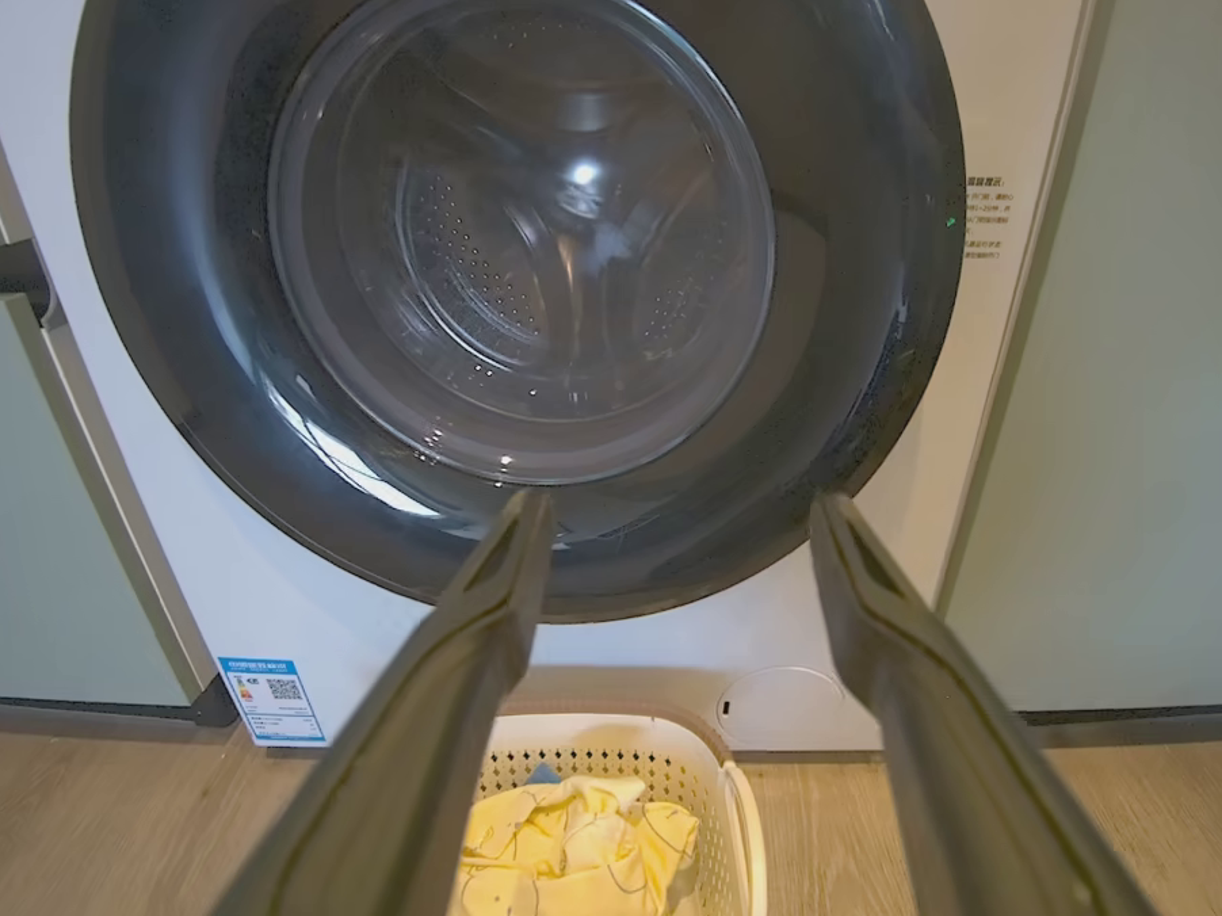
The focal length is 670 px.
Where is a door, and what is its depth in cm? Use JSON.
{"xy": [682, 499], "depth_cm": 43.8}
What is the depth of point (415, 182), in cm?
38.2
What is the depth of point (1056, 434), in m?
0.449
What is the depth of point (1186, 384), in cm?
43.1
